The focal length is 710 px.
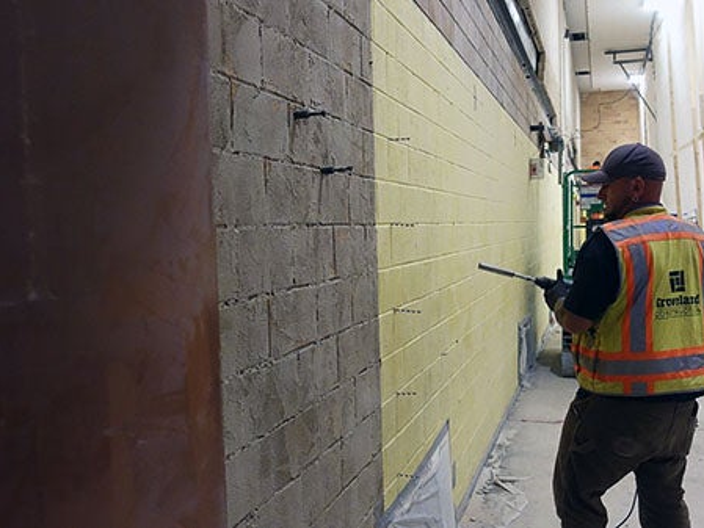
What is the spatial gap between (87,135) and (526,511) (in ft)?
10.8

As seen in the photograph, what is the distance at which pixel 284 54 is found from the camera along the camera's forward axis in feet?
4.91

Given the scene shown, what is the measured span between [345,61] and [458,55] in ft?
5.18

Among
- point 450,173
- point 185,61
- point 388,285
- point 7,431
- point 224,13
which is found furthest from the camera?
point 450,173

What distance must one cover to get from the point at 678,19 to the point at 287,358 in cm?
1270

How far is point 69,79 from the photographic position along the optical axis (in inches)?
27.7

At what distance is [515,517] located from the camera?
3423 millimetres

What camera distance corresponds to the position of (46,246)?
68cm

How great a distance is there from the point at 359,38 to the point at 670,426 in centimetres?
167

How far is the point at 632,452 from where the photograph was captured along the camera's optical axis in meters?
2.42

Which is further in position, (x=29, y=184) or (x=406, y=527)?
(x=406, y=527)

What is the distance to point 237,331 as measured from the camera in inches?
51.5

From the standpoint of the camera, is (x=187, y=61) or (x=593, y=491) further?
(x=593, y=491)

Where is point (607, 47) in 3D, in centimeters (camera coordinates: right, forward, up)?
(577, 1575, 488)

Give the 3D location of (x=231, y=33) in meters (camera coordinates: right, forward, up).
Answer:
(-0.21, 1.28, 0.41)

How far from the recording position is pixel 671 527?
2528 mm

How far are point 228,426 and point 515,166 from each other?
15.2ft

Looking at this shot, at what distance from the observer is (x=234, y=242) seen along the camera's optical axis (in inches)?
51.0

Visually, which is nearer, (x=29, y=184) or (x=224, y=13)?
(x=29, y=184)

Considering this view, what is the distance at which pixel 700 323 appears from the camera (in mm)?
2446

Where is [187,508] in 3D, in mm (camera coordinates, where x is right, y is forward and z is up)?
(-198, 870, -295)

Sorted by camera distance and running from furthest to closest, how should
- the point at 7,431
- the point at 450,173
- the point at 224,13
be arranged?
the point at 450,173 > the point at 224,13 > the point at 7,431

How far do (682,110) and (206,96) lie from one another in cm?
1300
